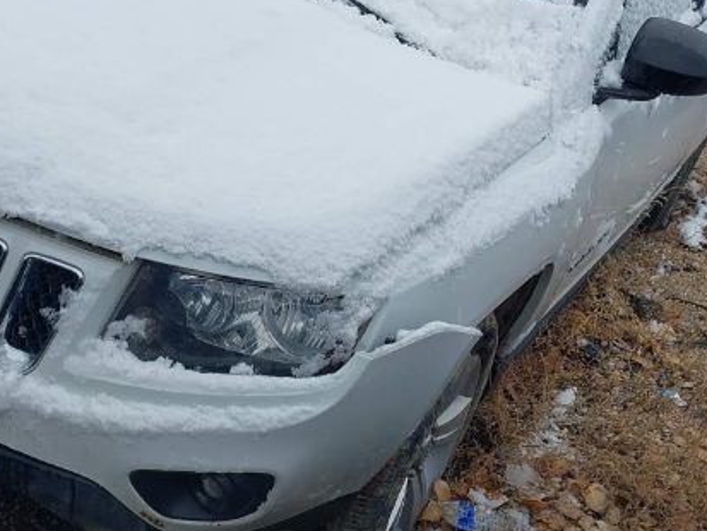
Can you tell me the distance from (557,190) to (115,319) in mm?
1127

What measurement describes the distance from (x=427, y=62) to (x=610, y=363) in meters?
1.62

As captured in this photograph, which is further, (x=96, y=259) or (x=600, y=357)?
(x=600, y=357)

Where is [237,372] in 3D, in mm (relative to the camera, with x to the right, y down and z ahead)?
(-211, 191, 1925)

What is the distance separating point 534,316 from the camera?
2.89 metres

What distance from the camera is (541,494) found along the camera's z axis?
3.05 meters

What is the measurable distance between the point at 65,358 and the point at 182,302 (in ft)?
0.75

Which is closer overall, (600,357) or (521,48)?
(521,48)

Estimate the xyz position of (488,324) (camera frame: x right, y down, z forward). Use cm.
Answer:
(31, 13, 250)

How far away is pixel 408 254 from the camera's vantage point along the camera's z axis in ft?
6.76

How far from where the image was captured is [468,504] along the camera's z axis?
2944mm

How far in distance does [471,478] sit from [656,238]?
7.11ft

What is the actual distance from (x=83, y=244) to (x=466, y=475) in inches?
60.7

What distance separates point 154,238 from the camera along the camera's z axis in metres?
1.85

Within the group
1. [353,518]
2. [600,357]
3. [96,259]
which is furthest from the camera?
[600,357]

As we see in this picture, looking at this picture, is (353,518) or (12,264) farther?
(353,518)

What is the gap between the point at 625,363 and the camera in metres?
3.80

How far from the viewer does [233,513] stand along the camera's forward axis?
2.02 metres

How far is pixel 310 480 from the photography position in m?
2.03

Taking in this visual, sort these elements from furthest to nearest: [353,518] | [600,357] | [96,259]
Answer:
[600,357] → [353,518] → [96,259]

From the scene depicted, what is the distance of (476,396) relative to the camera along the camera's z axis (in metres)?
2.76

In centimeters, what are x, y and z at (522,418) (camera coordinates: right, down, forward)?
(51, 46, 334)

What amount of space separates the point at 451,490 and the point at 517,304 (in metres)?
0.60
